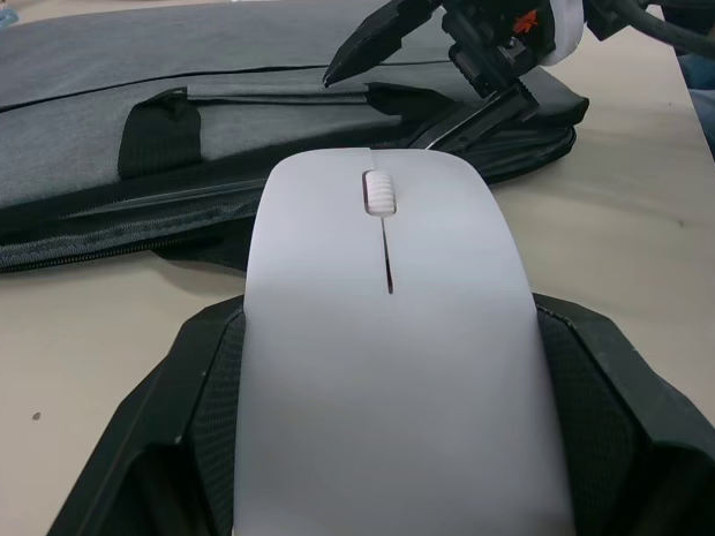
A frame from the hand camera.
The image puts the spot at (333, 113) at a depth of 24.1 centimeters.
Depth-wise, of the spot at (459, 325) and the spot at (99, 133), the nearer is the spot at (459, 325).
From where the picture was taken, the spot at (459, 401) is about 7.5 centimeters away.
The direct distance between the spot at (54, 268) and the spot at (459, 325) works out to 21.9 centimeters.
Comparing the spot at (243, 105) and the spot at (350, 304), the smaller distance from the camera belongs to the spot at (350, 304).
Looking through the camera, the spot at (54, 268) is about 22.1 centimeters away.
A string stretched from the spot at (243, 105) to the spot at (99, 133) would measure 7.6 centimeters.
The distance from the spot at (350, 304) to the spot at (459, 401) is 2.5 centimeters.
